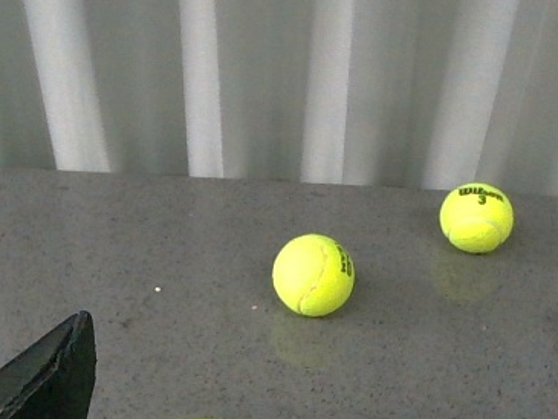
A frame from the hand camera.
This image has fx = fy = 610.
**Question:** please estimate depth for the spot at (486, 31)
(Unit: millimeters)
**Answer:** 616 mm

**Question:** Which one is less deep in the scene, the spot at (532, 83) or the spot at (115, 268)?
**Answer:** the spot at (115, 268)

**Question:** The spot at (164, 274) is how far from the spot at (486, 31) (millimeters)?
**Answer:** 401 mm

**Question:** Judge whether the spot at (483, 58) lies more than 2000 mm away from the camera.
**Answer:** no

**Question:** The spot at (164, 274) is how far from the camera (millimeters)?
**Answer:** 553 mm

